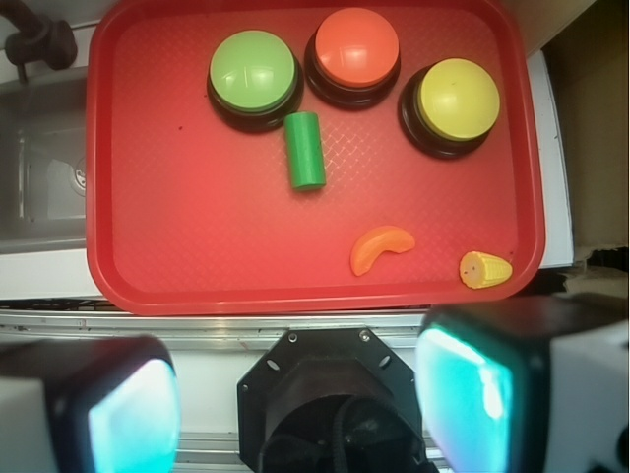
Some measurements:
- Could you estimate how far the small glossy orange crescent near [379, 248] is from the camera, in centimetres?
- 28.4 cm.
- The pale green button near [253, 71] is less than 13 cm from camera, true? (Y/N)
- N.
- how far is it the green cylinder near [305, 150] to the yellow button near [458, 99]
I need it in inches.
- 5.4 in.
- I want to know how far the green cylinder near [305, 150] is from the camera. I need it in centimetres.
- 27.0 cm.
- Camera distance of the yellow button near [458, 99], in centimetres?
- 26.6 cm.
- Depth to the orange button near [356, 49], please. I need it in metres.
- 0.265 m.
